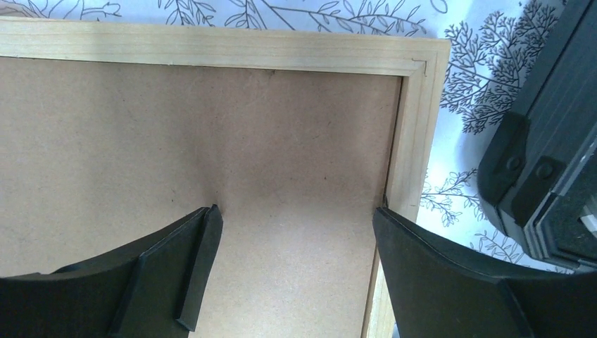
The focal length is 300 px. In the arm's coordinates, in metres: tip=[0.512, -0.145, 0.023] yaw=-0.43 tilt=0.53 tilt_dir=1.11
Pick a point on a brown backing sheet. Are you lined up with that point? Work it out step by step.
Brown backing sheet: at (139, 142)
Going straight down, the gripper lands at: (295, 204)
Gap right in the picture ≈ -0.075 m
Gap up in the picture ≈ 0.032 m
Picture right, in the arm's axes = (cos(yaw), sin(yaw)) = (cos(-0.43), sin(-0.43)) = (0.909, -0.417)
Picture up, in the arm's axes = (-sin(yaw), cos(yaw)) = (0.417, 0.909)
Move = gap right · picture right + gap up · picture up = -0.075 · (0.909, -0.417) + 0.032 · (0.417, 0.909) = (-0.055, 0.060) m
New position = tip + move = (0.512, -0.145) + (-0.055, 0.060) = (0.457, -0.085) m
Distance to move = √((-0.055)² + 0.060²) = 0.081 m
Lined up (within 0.02 m)? 0.081 ≥ 0.02, so no
